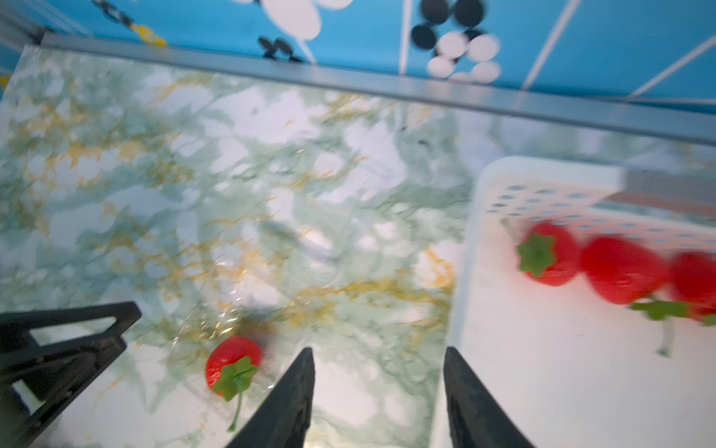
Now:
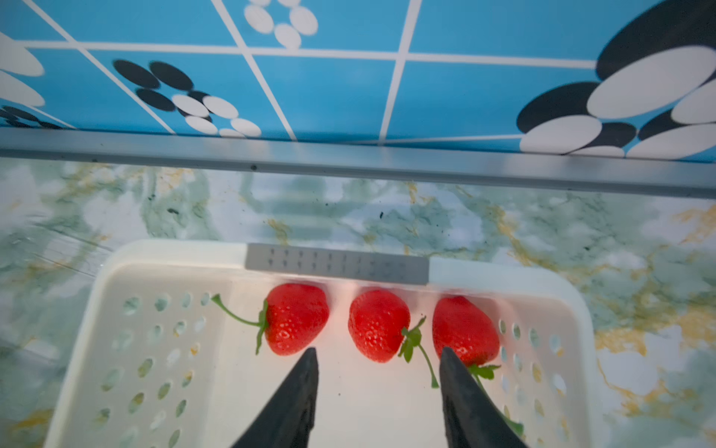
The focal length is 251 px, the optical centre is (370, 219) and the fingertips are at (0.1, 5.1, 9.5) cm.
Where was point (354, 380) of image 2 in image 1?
[592, 322]
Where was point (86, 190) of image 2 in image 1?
[345, 116]
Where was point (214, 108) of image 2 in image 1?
[474, 49]
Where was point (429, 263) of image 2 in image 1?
out of view
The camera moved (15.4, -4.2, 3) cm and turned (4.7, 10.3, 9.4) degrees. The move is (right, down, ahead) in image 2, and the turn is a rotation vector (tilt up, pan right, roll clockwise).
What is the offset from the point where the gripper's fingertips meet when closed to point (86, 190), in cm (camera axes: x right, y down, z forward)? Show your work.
Same point in image 1: (345, 116)
Lens distortion: small
Without the rotation = (345, 116) rotated by (-4.7, -10.3, -9.4) degrees = (284, 145)
Disparity in x = 284 - 86 = 198 px
Pixels from centre = 284 - 370 = -86 px
Depth = (focal length * move right - pixels from centre * move ahead) / disparity = (251 * 15.4 - (-86) * 3) / 198 = (3865.4 - (-258)) / 198 = 4123.4 / 198 = 20.8 cm
Right of the camera: about -23.8 cm
Down from the camera: about -2.2 cm
Offset = (right, down, depth) - fingertips = (-23.8, -2.2, 20.8) - (0.1, 5.1, 9.5) = (-23.9, -7.3, 11.3) cm
Between the fingers? no
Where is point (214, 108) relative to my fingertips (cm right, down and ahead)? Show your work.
Same point in image 1: (474, 49)
Lens distortion: small
Without the rotation = (474, 49) rotated by (-4.7, -10.3, -9.4) degrees = (396, 75)
Disparity in x = 396 - 214 = 182 px
Pixels from centre = 396 - 370 = 26 px
Depth = (focal length * move right - pixels from centre * move ahead) / disparity = (251 * 15.4 - 26 * 3) / 182 = (3865.4 - 78) / 182 = 3787.4 / 182 = 20.8 cm
Right of the camera: about -13.1 cm
Down from the camera: about -8.6 cm
Offset = (right, down, depth) - fingertips = (-13.1, -8.6, 20.8) - (0.1, 5.1, 9.5) = (-13.2, -13.7, 11.3) cm
Between the fingers? no
